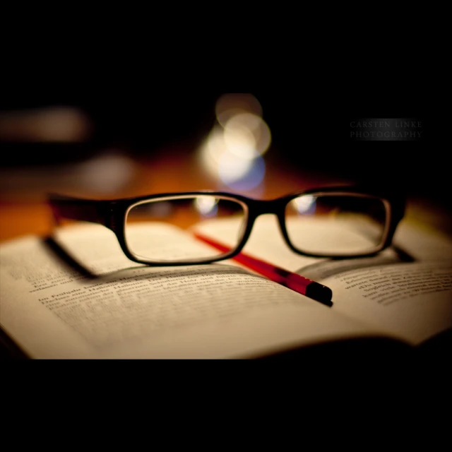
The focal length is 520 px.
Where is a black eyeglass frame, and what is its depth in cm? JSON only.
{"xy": [251, 208], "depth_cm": 24.8}
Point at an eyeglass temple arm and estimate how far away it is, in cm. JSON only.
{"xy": [79, 209], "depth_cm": 23.6}
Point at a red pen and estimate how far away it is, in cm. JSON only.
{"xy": [277, 273], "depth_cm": 21.6}
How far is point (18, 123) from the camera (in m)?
0.349
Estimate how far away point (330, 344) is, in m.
0.167
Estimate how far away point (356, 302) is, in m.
0.197
